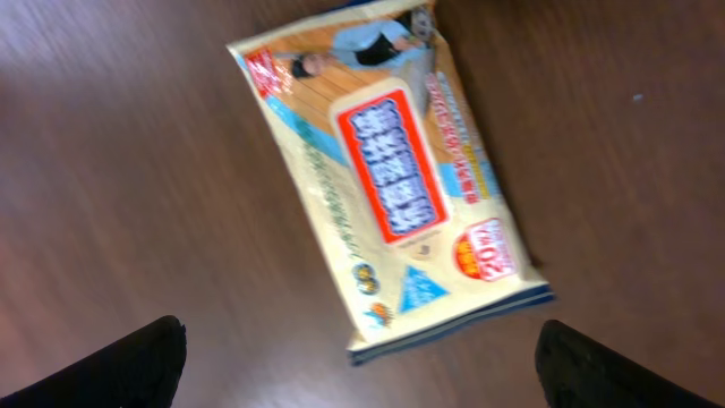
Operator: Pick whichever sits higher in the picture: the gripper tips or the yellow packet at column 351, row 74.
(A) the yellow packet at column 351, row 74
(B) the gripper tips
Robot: (A) the yellow packet at column 351, row 74
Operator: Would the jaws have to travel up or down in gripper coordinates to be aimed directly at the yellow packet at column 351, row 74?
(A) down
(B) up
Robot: (B) up
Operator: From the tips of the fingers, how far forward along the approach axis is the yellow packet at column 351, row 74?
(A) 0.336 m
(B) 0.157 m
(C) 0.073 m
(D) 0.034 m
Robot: (B) 0.157 m
